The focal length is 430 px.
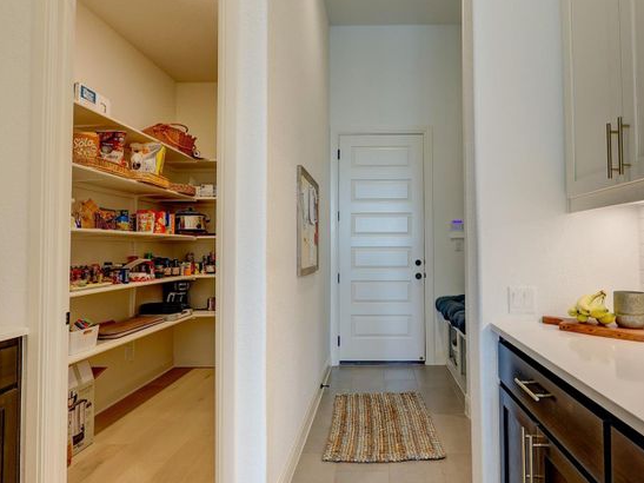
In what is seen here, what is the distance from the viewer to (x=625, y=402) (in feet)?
2.52

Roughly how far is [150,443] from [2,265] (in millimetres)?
1415

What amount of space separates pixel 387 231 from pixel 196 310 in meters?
1.94

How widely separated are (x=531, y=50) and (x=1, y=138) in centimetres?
214

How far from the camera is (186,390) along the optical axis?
3.69 metres

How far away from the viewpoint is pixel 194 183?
13.8ft

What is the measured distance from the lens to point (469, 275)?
179 centimetres

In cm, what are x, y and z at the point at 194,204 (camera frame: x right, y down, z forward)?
(-116, -35, 423)

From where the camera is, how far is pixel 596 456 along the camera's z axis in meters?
0.88

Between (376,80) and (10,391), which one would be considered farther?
(376,80)

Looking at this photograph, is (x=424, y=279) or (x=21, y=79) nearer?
(x=21, y=79)

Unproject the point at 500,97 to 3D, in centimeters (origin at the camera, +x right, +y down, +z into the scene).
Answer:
(72, -57, 162)

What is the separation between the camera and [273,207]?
1886mm

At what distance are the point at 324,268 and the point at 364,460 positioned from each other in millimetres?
1777

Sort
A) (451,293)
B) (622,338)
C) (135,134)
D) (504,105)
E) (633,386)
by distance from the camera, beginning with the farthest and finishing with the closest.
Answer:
(451,293) → (135,134) → (504,105) → (622,338) → (633,386)

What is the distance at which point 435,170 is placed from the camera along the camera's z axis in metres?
4.14

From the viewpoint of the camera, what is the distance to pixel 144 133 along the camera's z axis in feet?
10.9

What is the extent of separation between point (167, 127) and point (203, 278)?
141cm

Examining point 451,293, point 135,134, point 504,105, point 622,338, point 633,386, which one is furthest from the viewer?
point 451,293

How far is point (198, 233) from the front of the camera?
154 inches

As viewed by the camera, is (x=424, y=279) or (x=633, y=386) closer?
(x=633, y=386)

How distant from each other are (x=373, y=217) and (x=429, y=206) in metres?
0.56

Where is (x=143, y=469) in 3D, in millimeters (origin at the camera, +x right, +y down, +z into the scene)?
(-910, 1185, 2405)
